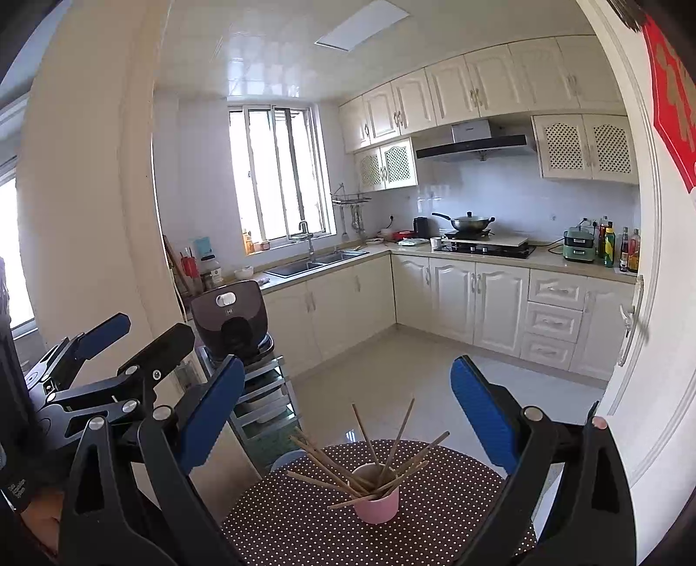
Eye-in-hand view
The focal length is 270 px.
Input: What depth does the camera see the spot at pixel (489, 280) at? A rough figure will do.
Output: 5 ft
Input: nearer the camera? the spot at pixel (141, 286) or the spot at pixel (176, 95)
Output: the spot at pixel (141, 286)
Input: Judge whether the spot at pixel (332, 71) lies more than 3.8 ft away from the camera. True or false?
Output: true
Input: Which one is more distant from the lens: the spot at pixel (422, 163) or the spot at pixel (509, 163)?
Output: the spot at pixel (422, 163)
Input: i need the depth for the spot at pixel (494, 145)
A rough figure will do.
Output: 5 ft
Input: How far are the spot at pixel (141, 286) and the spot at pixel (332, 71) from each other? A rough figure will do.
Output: 7 ft
